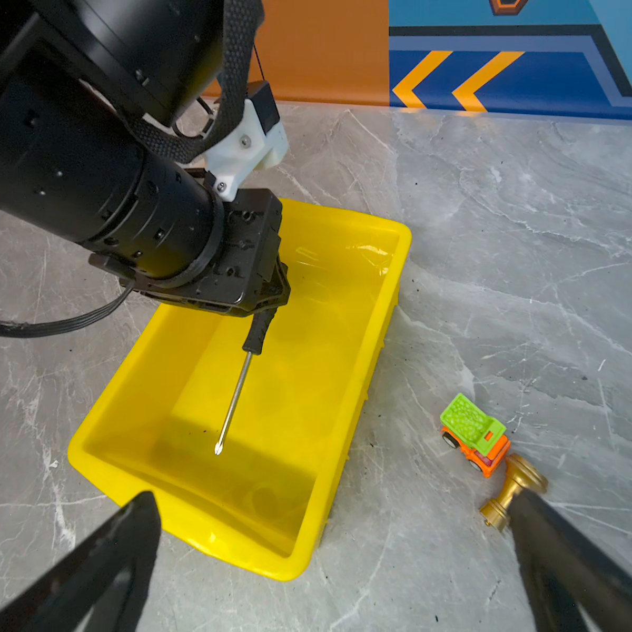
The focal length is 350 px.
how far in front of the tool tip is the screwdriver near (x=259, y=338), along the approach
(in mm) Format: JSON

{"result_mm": 177}

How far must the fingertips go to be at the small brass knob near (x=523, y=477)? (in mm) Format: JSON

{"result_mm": 193}

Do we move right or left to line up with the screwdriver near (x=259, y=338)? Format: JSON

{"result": "left"}

